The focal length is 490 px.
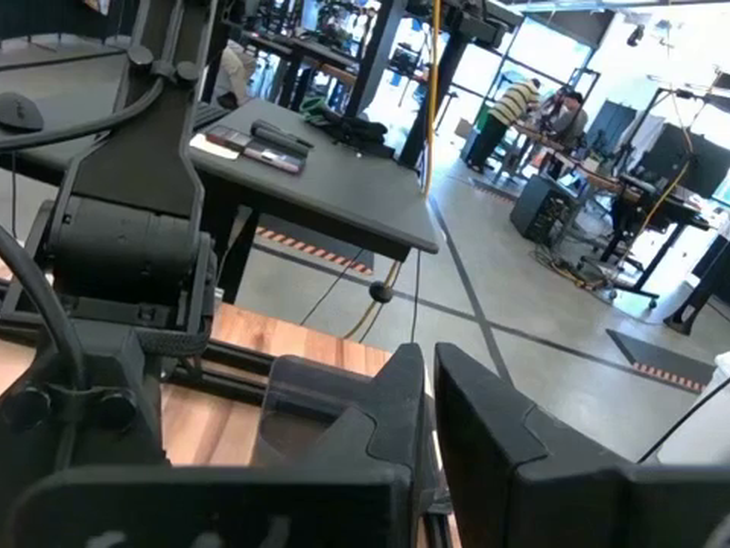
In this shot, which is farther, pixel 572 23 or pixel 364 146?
pixel 572 23

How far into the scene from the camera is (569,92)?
16.518 feet

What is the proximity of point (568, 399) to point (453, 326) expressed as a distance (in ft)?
2.400

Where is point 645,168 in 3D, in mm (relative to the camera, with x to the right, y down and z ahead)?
(2466, -929, 4203)

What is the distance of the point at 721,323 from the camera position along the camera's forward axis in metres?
4.990

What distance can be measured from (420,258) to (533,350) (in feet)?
3.409

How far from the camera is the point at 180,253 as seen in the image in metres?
0.236

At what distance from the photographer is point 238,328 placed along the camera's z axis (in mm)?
687

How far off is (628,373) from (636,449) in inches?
34.53

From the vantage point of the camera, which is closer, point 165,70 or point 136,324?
point 136,324

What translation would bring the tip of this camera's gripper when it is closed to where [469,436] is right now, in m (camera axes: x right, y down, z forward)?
(0.001, 0.005, -0.034)

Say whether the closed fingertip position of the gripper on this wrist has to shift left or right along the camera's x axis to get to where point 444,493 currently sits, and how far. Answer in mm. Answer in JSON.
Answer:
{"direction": "right", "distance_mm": 70}

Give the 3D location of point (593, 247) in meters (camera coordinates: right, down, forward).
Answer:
(2.323, -0.270, 4.885)

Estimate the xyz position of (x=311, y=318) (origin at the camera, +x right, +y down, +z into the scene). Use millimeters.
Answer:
(-251, 210, 2324)

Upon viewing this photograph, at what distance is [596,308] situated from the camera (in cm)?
401.7

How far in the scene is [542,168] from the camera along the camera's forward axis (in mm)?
5347

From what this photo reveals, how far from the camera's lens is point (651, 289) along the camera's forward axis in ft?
15.327

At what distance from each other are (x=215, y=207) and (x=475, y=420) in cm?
81.2

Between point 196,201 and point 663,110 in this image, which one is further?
point 663,110

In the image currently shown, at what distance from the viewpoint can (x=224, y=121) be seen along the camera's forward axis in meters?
0.981

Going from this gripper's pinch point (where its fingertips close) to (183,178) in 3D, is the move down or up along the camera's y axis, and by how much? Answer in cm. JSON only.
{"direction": "up", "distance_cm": 6.7}

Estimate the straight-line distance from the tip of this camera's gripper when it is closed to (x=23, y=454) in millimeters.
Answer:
134

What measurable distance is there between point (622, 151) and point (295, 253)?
3519 mm

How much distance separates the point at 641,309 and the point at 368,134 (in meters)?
4.141

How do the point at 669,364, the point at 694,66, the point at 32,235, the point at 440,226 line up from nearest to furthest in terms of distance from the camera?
the point at 32,235 → the point at 669,364 → the point at 440,226 → the point at 694,66

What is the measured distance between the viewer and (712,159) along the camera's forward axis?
3836 mm

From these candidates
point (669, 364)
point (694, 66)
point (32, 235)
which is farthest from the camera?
point (694, 66)
